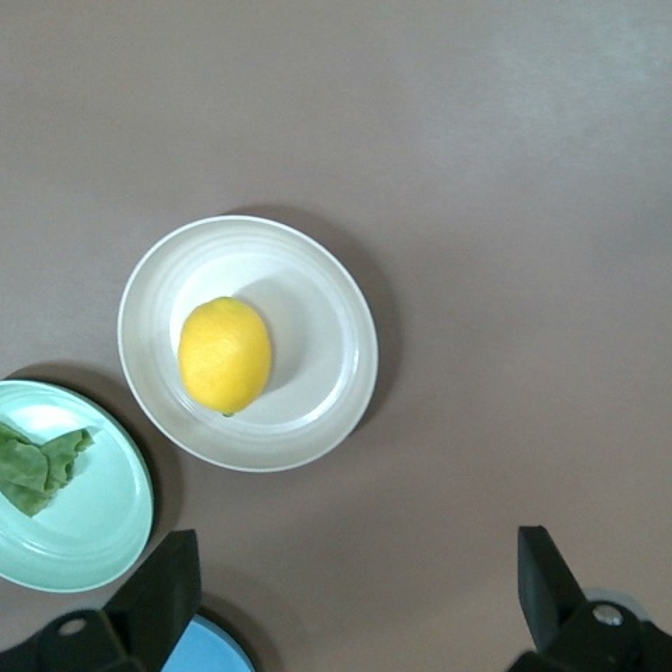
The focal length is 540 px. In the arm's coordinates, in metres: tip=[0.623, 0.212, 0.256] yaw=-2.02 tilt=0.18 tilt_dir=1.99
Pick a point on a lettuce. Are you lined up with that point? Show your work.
Lettuce: pixel (7, 459)
Going straight down, the gripper lands at: (418, 331)
Error right in the picture ≈ -0.340 m
Error up in the picture ≈ -0.110 m
Picture right, in the arm's axes = (cos(yaw), sin(yaw)) = (cos(-2.02), sin(-2.02)) = (-0.434, -0.901)
Picture up, in the arm's axes = (-sin(yaw), cos(yaw)) = (0.901, -0.434)
Move = error right × picture right + error up × picture up = -0.340 × (-0.434, -0.901) + (-0.110) × (0.901, -0.434) = (0.048, 0.354) m
Target = tip + move = (0.623, 0.212) + (0.048, 0.354) = (0.671, 0.566) m
Length of the move = √(0.048² + 0.354²) = 0.357 m
Lined up (within 0.02 m)? 0.357 ≥ 0.02, so no
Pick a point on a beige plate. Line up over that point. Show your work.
Beige plate: pixel (326, 350)
Going straight down, the gripper lands at: (418, 331)
Error right in the picture ≈ -0.069 m
Error up in the picture ≈ -0.014 m
Picture right, in the arm's axes = (cos(yaw), sin(yaw)) = (cos(-2.02), sin(-2.02)) = (-0.434, -0.901)
Picture up, in the arm's axes = (-sin(yaw), cos(yaw)) = (0.901, -0.434)
Move = error right × picture right + error up × picture up = -0.069 × (-0.434, -0.901) + (-0.014) × (0.901, -0.434) = (0.017, 0.068) m
Target = tip + move = (0.623, 0.212) + (0.017, 0.068) = (0.640, 0.280) m
Length of the move = √(0.017² + 0.068²) = 0.070 m
Lined up before moving (within 0.02 m)? 0.070 ≥ 0.02, so no
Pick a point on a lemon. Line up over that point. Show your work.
Lemon: pixel (226, 353)
Going straight down, the gripper lands at: (418, 331)
Error right in the picture ≈ -0.123 m
Error up in the picture ≈ -0.002 m
Picture right, in the arm's axes = (cos(yaw), sin(yaw)) = (cos(-2.02), sin(-2.02)) = (-0.434, -0.901)
Picture up, in the arm's axes = (-sin(yaw), cos(yaw)) = (0.901, -0.434)
Move = error right × picture right + error up × picture up = -0.123 × (-0.434, -0.901) + (-0.002) × (0.901, -0.434) = (0.052, 0.112) m
Target = tip + move = (0.623, 0.212) + (0.052, 0.112) = (0.675, 0.324) m
Length of the move = √(0.052² + 0.112²) = 0.123 m
Lined up before moving (within 0.02 m)? 0.123 ≥ 0.02, so no
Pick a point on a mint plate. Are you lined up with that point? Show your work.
Mint plate: pixel (90, 531)
Going straight down, the gripper lands at: (418, 331)
Error right in the picture ≈ -0.288 m
Error up in the picture ≈ -0.185 m
Picture right, in the arm's axes = (cos(yaw), sin(yaw)) = (cos(-2.02), sin(-2.02)) = (-0.434, -0.901)
Picture up, in the arm's axes = (-sin(yaw), cos(yaw)) = (0.901, -0.434)
Move = error right × picture right + error up × picture up = -0.288 × (-0.434, -0.901) + (-0.185) × (0.901, -0.434) = (-0.042, 0.340) m
Target = tip + move = (0.623, 0.212) + (-0.042, 0.340) = (0.581, 0.552) m
Length of the move = √((-0.042)² + 0.340²) = 0.343 m
Lined up (within 0.02 m)? 0.343 ≥ 0.02, so no
